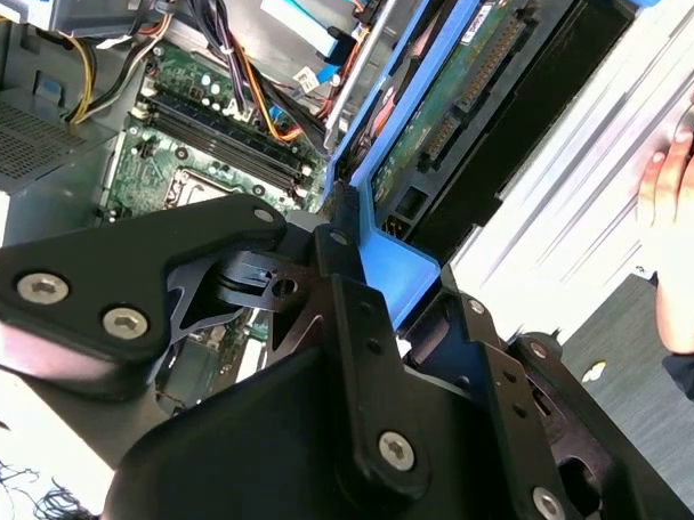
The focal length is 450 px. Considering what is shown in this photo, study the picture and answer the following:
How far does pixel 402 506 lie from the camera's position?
61 mm

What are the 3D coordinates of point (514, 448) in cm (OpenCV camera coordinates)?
(2.8, 3.1, 7.4)

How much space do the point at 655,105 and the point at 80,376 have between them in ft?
1.587

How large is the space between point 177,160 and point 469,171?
34.5 cm

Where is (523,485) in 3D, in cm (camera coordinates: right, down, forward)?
(2.7, 3.5, 6.8)

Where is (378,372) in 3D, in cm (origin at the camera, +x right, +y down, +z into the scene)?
(0.5, 1.9, 7.6)

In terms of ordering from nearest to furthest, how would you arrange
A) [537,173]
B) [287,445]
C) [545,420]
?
[287,445] < [545,420] < [537,173]

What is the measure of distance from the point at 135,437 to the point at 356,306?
0.044m

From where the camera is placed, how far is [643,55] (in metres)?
0.378

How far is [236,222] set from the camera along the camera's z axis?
0.100m

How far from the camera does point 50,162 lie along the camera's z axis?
1.062ft

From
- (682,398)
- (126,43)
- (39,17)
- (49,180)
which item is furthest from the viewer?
(682,398)

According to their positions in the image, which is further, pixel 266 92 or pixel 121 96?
pixel 121 96

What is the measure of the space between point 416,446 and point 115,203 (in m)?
0.441

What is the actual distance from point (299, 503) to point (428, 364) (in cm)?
6.8

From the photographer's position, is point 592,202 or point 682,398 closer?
point 592,202

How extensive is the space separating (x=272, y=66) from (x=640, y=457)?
0.379 m

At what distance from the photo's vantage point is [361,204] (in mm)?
151

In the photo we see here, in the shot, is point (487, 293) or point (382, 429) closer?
point (382, 429)

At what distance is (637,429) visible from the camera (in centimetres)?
180.3

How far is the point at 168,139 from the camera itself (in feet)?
1.316

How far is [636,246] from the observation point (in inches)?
18.27

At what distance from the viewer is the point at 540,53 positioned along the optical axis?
4.50 inches
